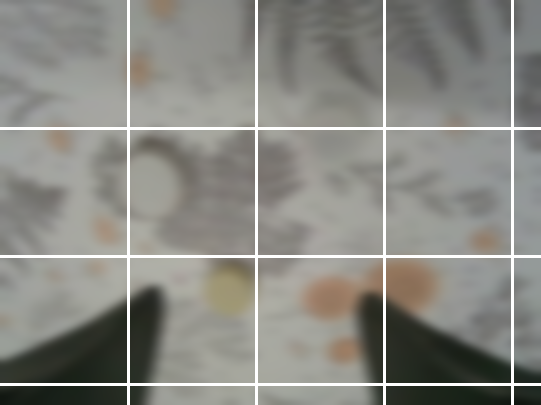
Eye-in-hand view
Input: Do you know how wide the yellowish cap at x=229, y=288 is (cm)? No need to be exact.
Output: 3 cm
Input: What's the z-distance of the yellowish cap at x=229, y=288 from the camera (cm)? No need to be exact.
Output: 26 cm
